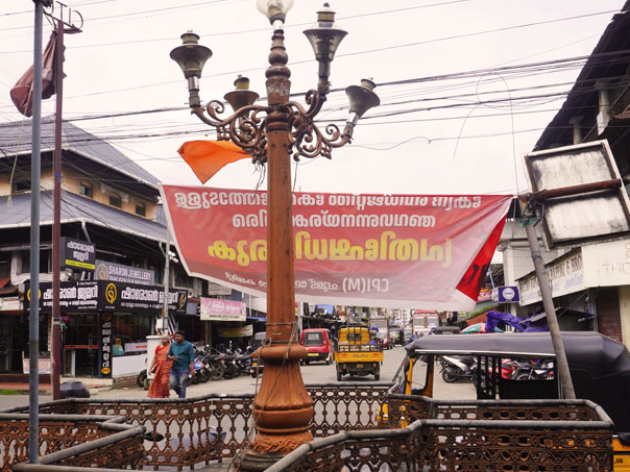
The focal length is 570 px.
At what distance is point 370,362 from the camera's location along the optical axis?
2381cm

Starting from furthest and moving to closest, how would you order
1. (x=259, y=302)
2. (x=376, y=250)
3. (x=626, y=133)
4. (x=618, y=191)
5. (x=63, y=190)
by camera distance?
(x=259, y=302) > (x=63, y=190) > (x=626, y=133) > (x=376, y=250) > (x=618, y=191)

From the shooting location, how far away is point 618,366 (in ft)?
19.9

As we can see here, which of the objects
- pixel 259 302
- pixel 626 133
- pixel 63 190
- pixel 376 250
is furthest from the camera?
pixel 259 302

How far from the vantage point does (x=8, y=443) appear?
5217 millimetres

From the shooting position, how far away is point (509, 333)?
23.1 feet

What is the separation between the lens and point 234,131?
5.76 meters

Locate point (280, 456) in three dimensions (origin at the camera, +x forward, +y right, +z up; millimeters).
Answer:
(5022, -307, -1944)

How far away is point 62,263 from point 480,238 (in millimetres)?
19378

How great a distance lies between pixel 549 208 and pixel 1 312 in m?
24.1

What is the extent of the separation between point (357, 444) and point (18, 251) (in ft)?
81.6

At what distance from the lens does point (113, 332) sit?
23.8 m

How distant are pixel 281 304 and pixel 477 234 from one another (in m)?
2.09

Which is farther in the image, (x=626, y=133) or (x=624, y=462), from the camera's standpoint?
(x=626, y=133)

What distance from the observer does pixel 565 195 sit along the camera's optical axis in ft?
16.5

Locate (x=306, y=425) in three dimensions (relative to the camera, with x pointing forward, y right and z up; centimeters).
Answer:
(526, -8, -175)

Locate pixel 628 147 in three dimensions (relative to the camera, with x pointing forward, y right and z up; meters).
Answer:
(21.14, 11.64, 3.29)

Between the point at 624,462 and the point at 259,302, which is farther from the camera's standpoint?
the point at 259,302

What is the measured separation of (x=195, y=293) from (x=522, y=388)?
2881 centimetres

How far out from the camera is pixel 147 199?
34.3m

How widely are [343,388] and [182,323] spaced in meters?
25.6

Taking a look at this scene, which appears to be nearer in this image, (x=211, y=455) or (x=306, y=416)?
(x=306, y=416)

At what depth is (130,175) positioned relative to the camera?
29494 millimetres
